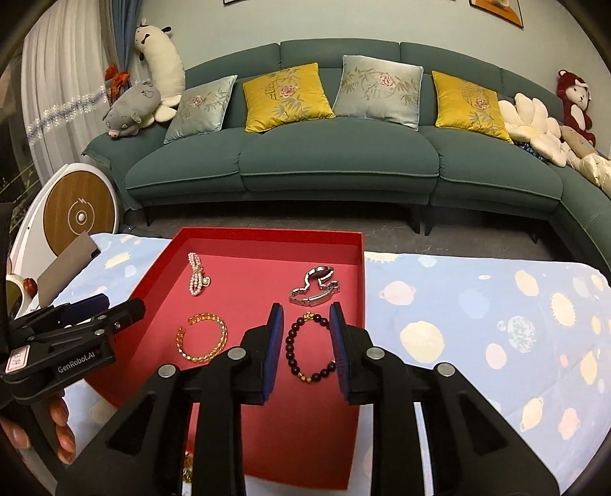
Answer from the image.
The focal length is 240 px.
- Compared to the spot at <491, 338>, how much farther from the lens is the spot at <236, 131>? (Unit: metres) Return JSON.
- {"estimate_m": 0.810}
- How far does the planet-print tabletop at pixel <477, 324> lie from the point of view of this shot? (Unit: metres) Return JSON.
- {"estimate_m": 0.194}
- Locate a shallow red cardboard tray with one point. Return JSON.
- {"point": [346, 275]}
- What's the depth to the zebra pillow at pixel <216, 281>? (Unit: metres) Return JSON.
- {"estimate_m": null}
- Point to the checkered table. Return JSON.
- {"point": null}
